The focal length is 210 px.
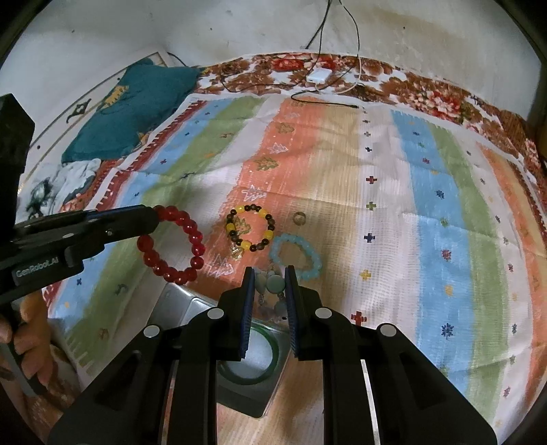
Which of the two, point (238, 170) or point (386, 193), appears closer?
point (386, 193)

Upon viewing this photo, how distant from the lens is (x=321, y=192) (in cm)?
33.0

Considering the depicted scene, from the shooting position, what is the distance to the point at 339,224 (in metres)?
0.292

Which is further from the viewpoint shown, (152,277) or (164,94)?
(164,94)

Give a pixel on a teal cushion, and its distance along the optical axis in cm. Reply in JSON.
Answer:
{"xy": [137, 103], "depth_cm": 54.3}

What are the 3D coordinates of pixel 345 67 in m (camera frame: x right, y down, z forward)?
(0.291, -0.630, 0.634)

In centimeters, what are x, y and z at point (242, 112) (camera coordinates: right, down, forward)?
(-8.3, -31.5, 53.0)

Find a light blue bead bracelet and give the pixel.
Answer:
(296, 257)

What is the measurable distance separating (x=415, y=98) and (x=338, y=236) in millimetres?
653

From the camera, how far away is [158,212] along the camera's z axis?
0.448ft

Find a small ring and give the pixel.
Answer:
(300,218)

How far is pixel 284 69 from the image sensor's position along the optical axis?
681mm

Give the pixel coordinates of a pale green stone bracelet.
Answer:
(274, 284)

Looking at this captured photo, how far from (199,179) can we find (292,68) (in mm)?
660

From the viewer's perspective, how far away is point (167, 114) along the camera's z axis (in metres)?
0.602

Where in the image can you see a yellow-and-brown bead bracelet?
(250,228)

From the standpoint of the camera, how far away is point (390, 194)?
1.002 feet

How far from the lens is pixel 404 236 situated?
262 mm

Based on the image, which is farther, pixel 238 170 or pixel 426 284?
pixel 238 170

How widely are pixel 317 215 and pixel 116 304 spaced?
13.35 inches

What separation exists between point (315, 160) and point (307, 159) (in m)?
0.016

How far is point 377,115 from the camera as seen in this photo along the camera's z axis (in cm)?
46.6

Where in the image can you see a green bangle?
(253,373)
